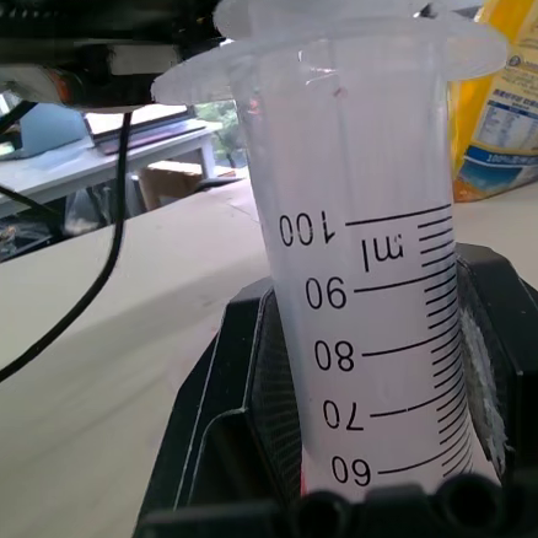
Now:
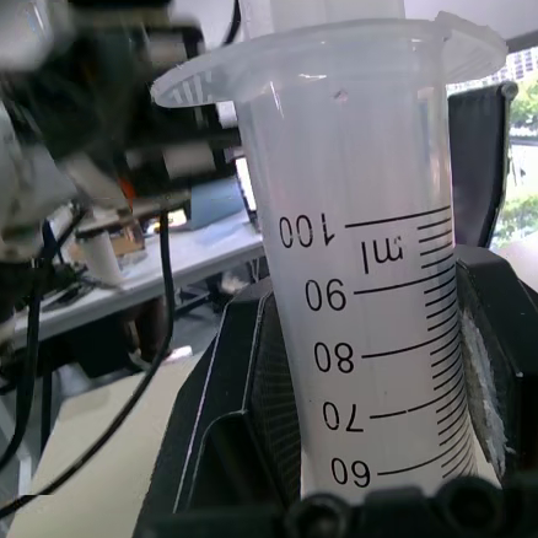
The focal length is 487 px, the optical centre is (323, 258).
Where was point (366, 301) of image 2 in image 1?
moved
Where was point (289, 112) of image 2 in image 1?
moved
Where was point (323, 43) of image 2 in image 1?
moved
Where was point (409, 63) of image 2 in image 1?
moved
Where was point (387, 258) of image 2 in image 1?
moved
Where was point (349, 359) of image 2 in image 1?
moved
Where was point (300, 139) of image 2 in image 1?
moved
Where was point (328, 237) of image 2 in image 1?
moved
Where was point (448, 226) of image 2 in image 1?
on the gripper
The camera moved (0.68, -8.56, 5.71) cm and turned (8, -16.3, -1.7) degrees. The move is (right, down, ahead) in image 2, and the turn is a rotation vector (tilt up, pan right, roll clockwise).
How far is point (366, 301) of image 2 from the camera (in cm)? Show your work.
In image 1: it moved, so can't triangulate
Depth by eye ≈ 7.3 cm
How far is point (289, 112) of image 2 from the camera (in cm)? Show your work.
In image 1: it moved, so can't triangulate
Depth by eye ≈ 7.0 cm
